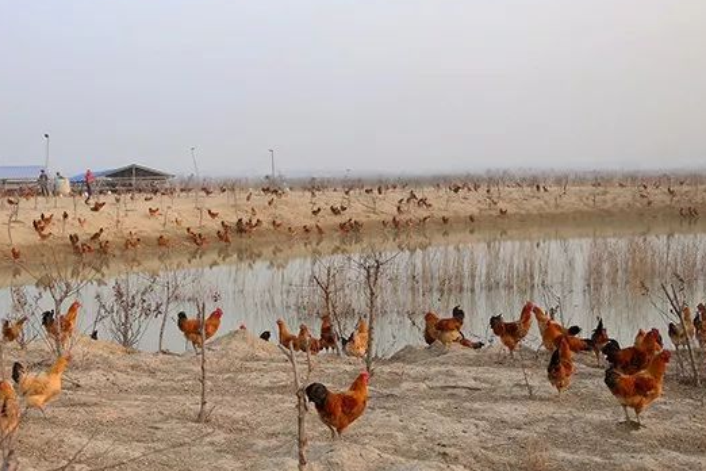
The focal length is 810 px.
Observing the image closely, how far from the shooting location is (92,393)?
27.4 feet

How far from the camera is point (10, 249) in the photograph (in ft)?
80.8

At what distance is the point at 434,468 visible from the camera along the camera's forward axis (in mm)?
5994

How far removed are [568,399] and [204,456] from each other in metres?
3.90

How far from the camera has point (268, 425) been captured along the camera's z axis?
285 inches

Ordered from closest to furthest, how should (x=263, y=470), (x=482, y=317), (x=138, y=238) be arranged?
(x=263, y=470) → (x=482, y=317) → (x=138, y=238)

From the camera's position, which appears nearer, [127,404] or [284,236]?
[127,404]

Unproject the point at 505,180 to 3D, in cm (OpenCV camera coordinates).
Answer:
(1135, -410, 6145)

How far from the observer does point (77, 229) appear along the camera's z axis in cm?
2770

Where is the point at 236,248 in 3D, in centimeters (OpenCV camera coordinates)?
(-419, 46, 2887)

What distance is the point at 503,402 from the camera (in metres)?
8.19

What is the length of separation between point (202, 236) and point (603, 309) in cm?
1561

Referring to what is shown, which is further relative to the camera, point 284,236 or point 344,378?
point 284,236

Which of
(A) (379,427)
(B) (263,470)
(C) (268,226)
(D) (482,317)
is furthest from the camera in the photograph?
(C) (268,226)

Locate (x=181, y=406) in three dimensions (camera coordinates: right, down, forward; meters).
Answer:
(-1.66, 1.66, 7.78)

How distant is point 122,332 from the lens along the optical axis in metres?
12.6

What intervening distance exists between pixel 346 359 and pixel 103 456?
225 inches

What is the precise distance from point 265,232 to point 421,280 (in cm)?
1455

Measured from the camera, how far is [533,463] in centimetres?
626

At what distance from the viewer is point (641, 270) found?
18.5 m

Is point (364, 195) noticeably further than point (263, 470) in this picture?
Yes

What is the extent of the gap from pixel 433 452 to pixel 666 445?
6.41 feet

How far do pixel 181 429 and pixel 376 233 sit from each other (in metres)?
27.3
